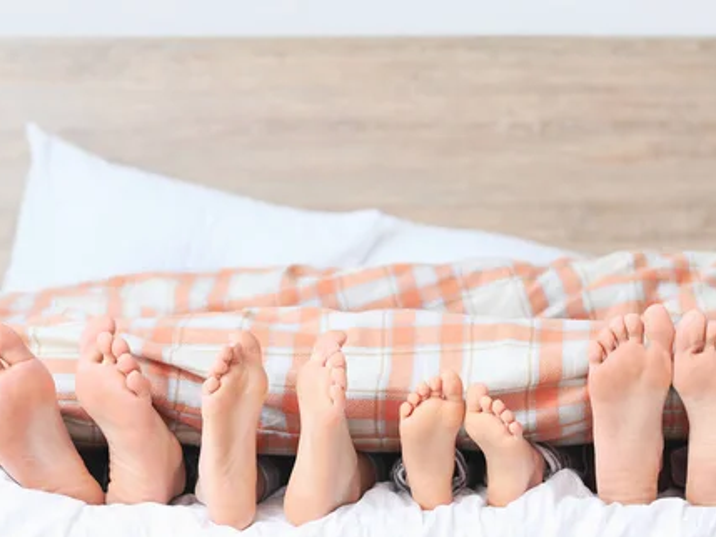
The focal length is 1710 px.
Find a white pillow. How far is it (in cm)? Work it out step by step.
Position in the image: (161, 225)
Opposite edges: (20, 215), (381, 235)
Apparent span = sqrt((381 - 20)**2 + (235 - 215)**2) = 362 px
Real span ~ 62.0 cm
Depth = focal length * real span / apparent span = 1710 * 62.0 / 362 = 292.9 cm
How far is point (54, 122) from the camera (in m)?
3.120
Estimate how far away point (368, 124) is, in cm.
313.8
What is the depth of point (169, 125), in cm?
312.3
